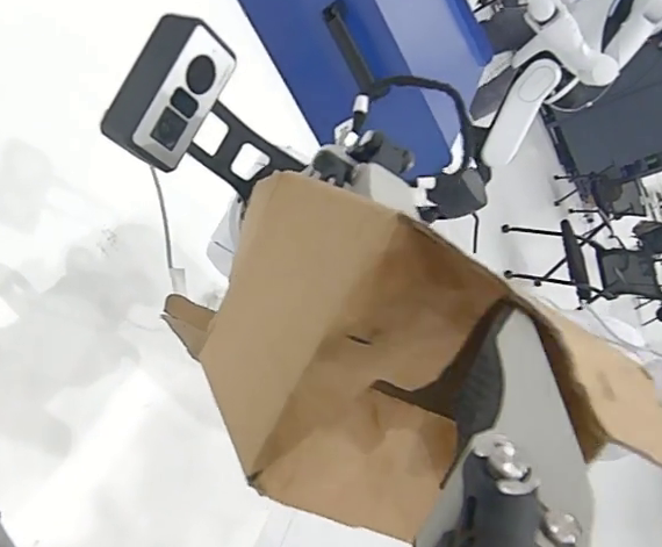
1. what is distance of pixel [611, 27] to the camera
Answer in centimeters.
232.7 centimeters.
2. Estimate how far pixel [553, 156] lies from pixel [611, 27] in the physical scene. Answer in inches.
139.6 inches.
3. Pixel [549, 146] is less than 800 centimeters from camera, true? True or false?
True.
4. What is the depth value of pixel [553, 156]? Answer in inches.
225.4 inches.
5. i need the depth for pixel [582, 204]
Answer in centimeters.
553.9 centimeters.
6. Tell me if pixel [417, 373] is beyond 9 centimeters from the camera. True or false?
True.
